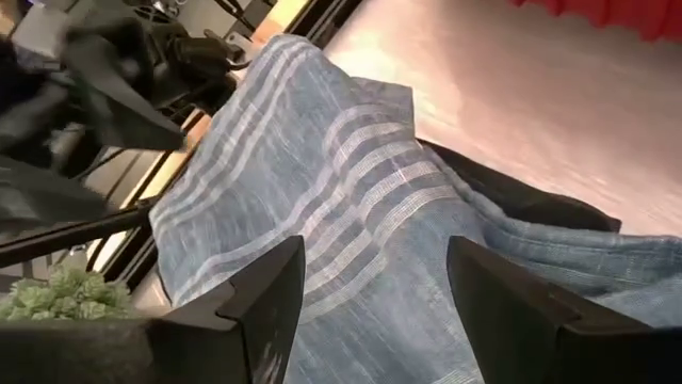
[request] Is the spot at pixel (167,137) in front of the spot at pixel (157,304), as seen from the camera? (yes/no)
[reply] Yes.
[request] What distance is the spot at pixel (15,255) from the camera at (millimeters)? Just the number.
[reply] 342
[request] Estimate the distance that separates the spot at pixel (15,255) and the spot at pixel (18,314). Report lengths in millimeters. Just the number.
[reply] 63
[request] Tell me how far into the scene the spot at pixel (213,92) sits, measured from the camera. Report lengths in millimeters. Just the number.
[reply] 373
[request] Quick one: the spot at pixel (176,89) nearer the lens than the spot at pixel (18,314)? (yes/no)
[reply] Yes.
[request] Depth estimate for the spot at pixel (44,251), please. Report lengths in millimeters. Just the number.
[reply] 354
